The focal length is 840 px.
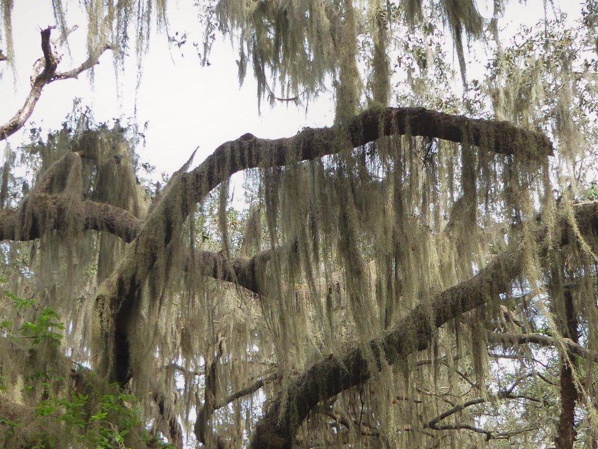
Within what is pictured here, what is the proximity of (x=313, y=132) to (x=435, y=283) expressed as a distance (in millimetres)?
1374

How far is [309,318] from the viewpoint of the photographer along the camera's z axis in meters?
6.46

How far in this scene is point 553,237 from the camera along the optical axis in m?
5.30

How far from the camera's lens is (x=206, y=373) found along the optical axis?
8359 millimetres

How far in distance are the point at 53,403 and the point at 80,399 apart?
17cm

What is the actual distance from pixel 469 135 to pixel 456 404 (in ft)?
16.5

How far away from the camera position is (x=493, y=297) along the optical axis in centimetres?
573

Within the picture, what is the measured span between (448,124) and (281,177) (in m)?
1.17

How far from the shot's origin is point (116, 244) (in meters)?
7.02

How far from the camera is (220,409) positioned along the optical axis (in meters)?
8.82

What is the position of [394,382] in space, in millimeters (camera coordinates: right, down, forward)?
(696, 1149, 6006)

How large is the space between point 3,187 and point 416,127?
3.57 m

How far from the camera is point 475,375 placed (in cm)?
629

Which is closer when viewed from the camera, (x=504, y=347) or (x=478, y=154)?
(x=478, y=154)

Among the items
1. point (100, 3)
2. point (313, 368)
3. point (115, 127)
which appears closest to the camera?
point (100, 3)

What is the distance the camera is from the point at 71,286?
264 inches

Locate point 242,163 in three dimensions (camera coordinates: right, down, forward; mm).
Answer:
(-384, -409, 5867)

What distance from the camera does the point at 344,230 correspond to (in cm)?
557

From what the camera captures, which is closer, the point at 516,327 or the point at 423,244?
the point at 423,244

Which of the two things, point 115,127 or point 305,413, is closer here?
point 305,413

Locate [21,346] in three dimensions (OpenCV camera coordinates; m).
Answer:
(-1.89, 0.84, 5.81)

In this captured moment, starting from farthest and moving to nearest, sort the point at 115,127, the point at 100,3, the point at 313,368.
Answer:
the point at 115,127 → the point at 313,368 → the point at 100,3

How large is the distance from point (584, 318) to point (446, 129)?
167 cm
